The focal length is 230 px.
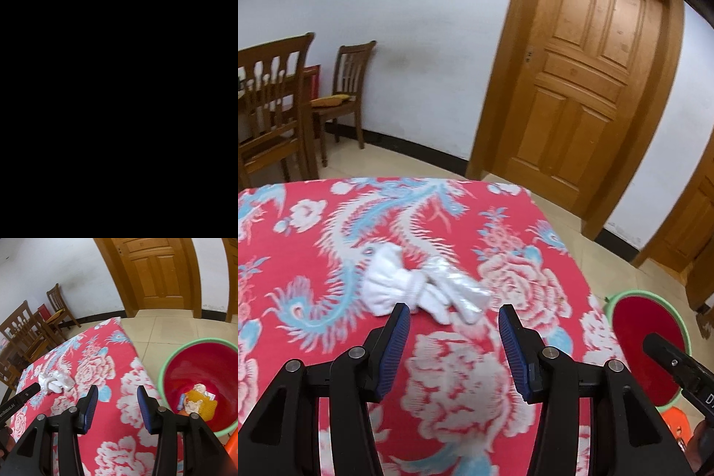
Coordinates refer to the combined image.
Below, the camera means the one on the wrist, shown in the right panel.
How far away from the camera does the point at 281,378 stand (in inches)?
1.74

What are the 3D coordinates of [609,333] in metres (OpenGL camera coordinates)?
(0.175, -0.119, -0.236)

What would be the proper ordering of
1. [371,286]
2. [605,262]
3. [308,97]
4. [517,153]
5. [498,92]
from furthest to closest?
[517,153]
[605,262]
[498,92]
[308,97]
[371,286]

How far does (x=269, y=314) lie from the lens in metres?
0.14

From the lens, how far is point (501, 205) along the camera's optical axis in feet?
1.23

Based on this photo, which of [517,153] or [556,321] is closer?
[556,321]

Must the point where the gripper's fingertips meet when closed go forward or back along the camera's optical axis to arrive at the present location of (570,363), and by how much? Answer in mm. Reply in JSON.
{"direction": "back", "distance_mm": 60}

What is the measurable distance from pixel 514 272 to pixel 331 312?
0.21 metres

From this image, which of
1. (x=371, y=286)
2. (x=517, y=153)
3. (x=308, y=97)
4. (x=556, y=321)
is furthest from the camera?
(x=517, y=153)

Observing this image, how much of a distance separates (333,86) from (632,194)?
7.521 ft

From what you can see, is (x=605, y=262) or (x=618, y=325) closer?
(x=618, y=325)

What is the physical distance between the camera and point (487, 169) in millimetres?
1595

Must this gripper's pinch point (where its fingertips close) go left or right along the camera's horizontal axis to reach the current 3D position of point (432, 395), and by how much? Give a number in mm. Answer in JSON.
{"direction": "left", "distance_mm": 22}

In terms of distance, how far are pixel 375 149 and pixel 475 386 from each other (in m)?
1.87

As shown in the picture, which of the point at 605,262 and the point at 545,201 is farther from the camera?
the point at 545,201

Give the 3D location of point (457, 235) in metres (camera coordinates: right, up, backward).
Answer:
(-0.024, 0.003, -0.295)

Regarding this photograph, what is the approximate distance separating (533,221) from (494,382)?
26.0cm

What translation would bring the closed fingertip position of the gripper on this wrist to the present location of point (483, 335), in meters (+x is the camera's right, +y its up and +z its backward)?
(0.020, -0.051, -0.075)

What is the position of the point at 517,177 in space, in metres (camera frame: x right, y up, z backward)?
(0.307, 0.445, -1.596)

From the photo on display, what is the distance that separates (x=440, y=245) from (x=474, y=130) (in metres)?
1.27

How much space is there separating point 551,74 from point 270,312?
1614 mm

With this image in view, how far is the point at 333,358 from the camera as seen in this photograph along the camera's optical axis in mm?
145

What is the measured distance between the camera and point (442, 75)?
3.826ft

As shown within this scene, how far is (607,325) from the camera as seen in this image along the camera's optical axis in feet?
0.81

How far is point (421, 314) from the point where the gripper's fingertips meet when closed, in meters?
0.09

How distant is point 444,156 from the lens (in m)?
1.51

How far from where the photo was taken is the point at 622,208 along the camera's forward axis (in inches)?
47.13
